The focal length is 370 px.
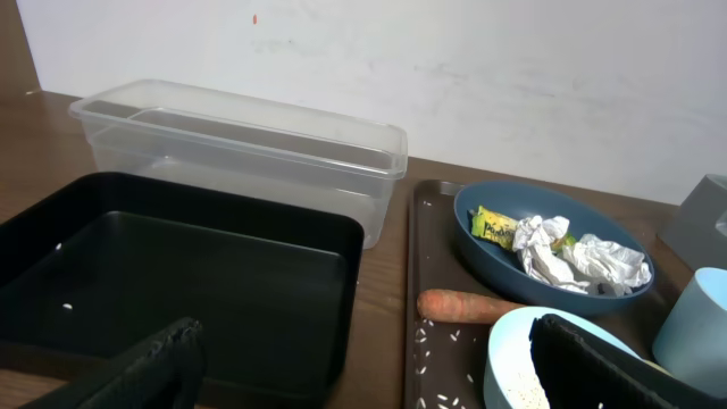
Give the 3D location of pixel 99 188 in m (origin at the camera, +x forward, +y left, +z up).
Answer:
(0.354, 0.258, 0.017)

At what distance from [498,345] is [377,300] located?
0.381 feet

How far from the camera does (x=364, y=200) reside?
0.353 m

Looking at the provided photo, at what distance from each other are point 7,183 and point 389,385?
1.445 ft

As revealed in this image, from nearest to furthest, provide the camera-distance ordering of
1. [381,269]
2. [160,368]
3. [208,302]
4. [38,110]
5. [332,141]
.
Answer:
[160,368]
[208,302]
[381,269]
[332,141]
[38,110]

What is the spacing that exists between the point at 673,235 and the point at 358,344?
48.5 cm

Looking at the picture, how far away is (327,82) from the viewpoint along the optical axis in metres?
0.573

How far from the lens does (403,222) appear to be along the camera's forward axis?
1.471 ft

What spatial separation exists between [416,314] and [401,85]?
375mm

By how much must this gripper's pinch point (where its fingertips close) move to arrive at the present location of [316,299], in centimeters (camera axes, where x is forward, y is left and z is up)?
(22.1, 4.2, -4.7)

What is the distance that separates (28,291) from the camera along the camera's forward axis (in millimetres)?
274

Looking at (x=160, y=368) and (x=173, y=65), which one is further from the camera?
(x=173, y=65)

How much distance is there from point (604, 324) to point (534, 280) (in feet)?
0.347

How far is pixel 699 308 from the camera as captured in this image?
0.277m

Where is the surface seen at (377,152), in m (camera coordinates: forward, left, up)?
(0.445, -0.014, 0.063)

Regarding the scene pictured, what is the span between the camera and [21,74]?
57.1 cm

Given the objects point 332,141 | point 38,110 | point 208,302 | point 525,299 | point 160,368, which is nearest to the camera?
point 160,368

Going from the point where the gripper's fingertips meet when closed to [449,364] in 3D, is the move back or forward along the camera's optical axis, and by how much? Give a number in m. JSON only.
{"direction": "forward", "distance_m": 0.187}

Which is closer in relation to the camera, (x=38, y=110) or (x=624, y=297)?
(x=624, y=297)

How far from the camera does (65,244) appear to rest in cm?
32.0

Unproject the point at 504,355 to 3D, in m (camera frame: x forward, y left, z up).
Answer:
(0.242, -0.091, -0.099)

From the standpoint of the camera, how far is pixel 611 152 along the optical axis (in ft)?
1.970

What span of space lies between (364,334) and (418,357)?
46mm

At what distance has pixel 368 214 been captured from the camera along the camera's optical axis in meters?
0.360

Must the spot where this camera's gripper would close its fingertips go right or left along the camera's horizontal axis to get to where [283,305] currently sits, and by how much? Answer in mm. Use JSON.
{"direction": "left", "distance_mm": 68}

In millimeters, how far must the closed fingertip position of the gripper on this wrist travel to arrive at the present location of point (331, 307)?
225
